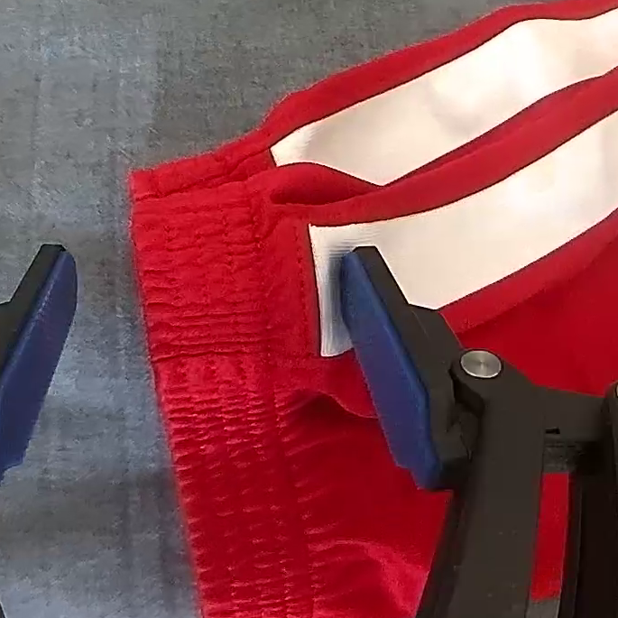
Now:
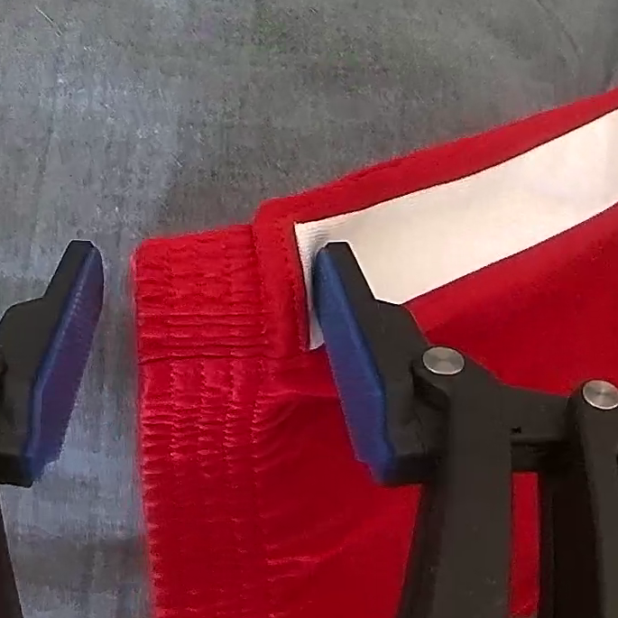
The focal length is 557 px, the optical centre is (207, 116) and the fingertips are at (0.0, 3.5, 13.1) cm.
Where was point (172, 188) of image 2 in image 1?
[158, 113]
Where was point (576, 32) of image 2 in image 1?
out of view
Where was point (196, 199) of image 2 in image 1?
[182, 121]
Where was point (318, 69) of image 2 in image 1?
out of view
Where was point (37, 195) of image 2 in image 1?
[33, 138]
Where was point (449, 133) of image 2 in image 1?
[417, 39]
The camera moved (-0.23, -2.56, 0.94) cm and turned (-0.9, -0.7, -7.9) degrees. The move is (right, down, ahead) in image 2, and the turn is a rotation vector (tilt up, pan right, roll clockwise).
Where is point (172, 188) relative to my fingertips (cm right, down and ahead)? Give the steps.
In image 1: (158, 113)
Lens distortion: small
Without the rotation = (158, 113) rotated by (0.9, 0.7, 7.9) degrees = (166, 98)
Disparity in y = 98 - 188 = -90 px
Pixels from centre = 98 - 116 = -18 px
Depth = (focal length × move down - pixels from centre × move ahead) / disparity = (557 × (-2.56) - (-18) × 0.94) / (-90) = (-1425.92 - (-16.92)) / (-90) = -1409 / (-90) = 15.7 cm
Right of the camera = (x - centre x) × depth / focal length = (172 - 207) × 15.7 / 557 = -1.0 cm
Down from the camera = (y - centre y) × depth / focal length = (188 - 116) × 15.7 / 557 = 2.0 cm
Offset = (right, down, depth) - fingertips = (-1.0, 2.0, 15.7) - (0.0, 3.5, 13.1) = (-1.0, -1.5, 2.6) cm
Would the fingertips close on that exact spot? no
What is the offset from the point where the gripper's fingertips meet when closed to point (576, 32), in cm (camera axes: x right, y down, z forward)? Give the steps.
In image 1: out of view, so can't triangulate
Depth ≈ 20.0 cm
Right of the camera ≈ 15.9 cm
Down from the camera ≈ -3.6 cm
Offset = (right, down, depth) - fingertips = (15.9, -3.6, 20.0) - (0.0, 3.5, 13.1) = (15.9, -7.1, 6.9) cm
Would the fingertips close on that exact spot? no
